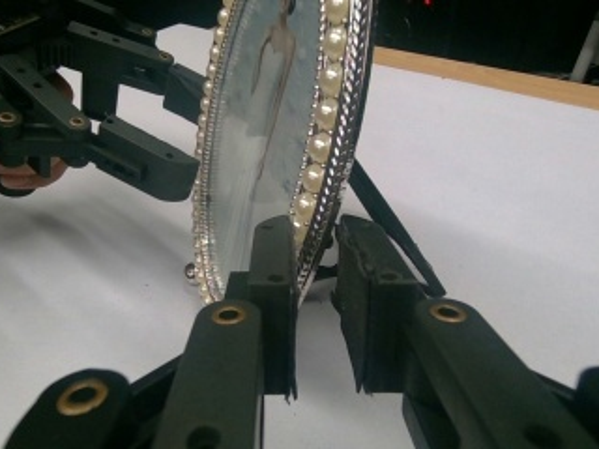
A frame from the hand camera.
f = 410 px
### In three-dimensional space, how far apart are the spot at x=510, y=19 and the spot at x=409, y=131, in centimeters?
161.3 cm

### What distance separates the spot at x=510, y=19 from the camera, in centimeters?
158.6 cm

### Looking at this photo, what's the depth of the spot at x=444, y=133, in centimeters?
32.5 cm

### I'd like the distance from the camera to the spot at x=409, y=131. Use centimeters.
32.9 cm

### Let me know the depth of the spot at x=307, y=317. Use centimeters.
20.2 cm

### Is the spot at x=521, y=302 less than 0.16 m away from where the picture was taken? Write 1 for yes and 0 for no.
0

